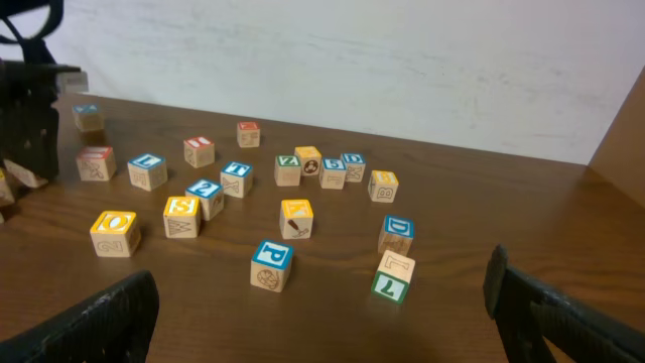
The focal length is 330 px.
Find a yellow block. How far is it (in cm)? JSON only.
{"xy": [296, 207], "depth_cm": 34.4}
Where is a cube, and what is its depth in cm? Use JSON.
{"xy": [274, 253], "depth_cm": 28.7}
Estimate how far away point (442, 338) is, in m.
0.28
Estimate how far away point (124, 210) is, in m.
0.35
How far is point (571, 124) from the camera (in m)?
0.61
